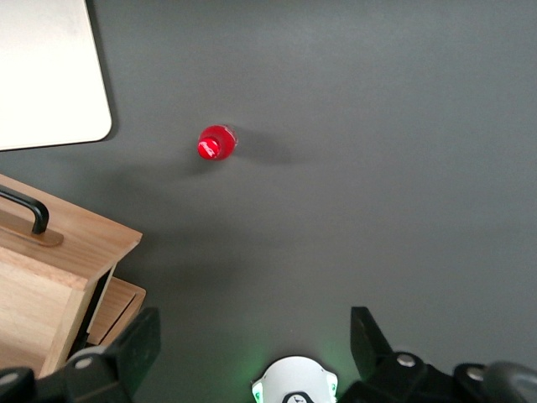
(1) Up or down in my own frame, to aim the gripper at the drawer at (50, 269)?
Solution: down
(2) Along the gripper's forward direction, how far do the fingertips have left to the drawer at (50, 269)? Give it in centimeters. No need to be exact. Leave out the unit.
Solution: 14
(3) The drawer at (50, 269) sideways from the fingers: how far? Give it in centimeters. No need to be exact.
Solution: left: 20
